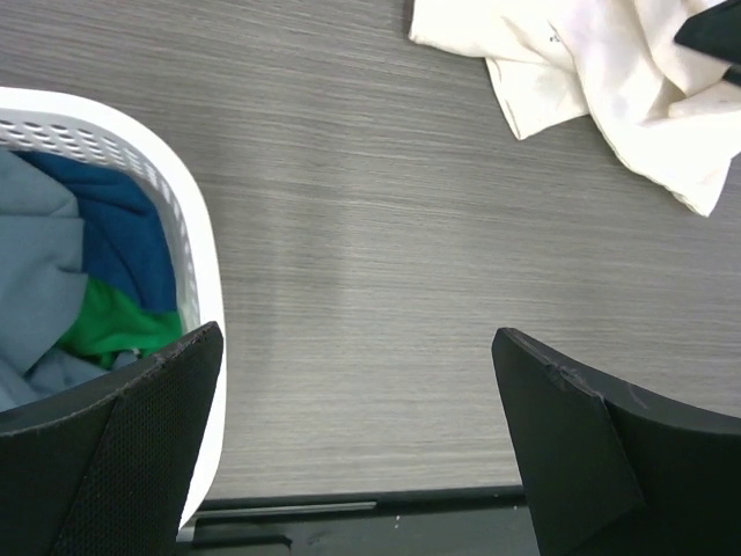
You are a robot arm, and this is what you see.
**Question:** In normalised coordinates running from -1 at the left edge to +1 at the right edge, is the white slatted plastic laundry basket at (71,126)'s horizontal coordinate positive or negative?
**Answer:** negative

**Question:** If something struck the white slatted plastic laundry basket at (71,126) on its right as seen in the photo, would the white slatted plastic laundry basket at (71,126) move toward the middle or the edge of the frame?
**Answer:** the edge

